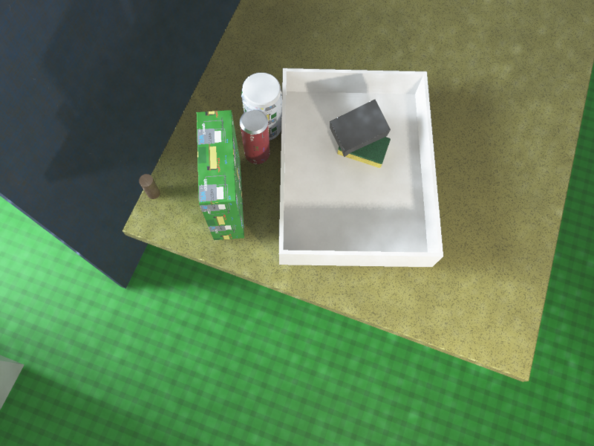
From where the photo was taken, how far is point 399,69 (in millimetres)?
1173

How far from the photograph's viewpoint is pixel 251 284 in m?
1.935

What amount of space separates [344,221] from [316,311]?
0.925 meters

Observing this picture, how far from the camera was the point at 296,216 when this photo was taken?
3.425 feet

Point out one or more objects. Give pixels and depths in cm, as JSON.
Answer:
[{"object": "box", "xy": [220, 175], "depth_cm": 86.0}, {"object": "can", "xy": [255, 136], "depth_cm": 96.9}]

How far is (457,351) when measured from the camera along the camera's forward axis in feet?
3.166

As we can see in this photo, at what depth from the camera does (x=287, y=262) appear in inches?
39.32

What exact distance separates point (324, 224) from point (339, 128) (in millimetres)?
191

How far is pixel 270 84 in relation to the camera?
98.5 cm

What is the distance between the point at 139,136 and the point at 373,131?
0.861m

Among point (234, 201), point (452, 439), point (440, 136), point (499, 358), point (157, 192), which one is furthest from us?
point (452, 439)

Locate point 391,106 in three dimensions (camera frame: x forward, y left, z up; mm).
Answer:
(1136, -207, 255)

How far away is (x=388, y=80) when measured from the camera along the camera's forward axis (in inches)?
43.38

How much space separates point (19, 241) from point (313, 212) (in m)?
1.428

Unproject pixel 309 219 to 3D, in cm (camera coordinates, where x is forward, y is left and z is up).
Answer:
(104.3, -2.6, 0.7)

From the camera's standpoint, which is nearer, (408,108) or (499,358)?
(499,358)

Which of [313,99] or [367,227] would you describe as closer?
[367,227]

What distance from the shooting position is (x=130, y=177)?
1.632m
